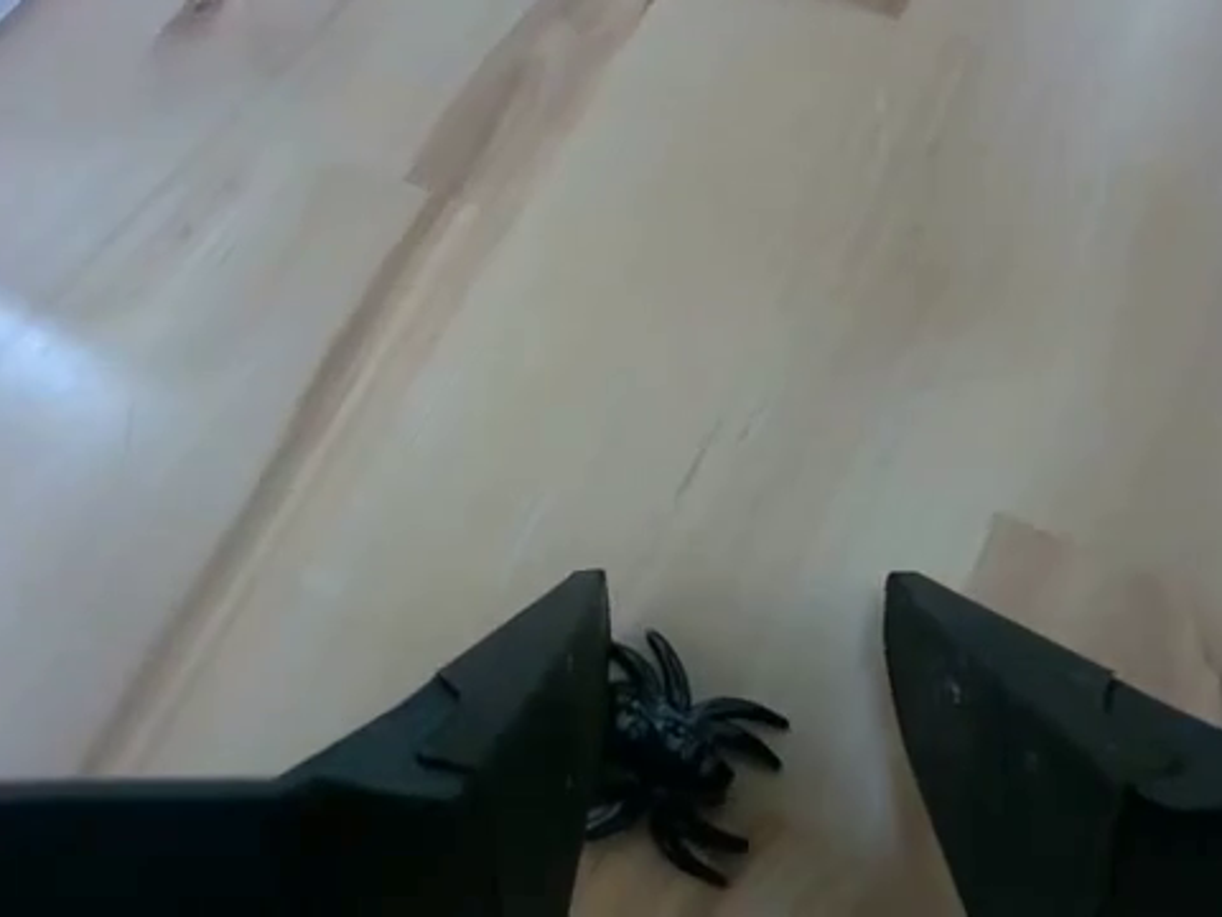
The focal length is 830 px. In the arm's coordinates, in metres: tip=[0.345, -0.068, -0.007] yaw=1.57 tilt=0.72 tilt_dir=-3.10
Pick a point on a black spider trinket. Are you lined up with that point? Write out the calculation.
Black spider trinket: pixel (681, 755)
Where the gripper would land if lowered straight down: (749, 614)
Error right in the image ≈ -0.009 m
Error up in the image ≈ -0.018 m
Image right, in the arm's axes = (cos(yaw), sin(yaw)) = (cos(1.57), sin(1.57)) = (0.001, 1.000)
Image up, in the arm's axes = (-sin(yaw), cos(yaw)) = (-1.000, 0.001)
Move = error right * image right + error up * image up = -0.009 * (0.001, 1.000) + (-0.018) * (-1.000, 0.001) = (0.018, -0.009) m
Goal = tip + move = (0.345, -0.068) + (0.018, -0.009) = (0.363, -0.077) m
Length of the move = sqrt(0.018^2 + (-0.009)^2) = 0.02012 m
Lined up (within 0.02 m)? 0.02012 >= 0.02, so no
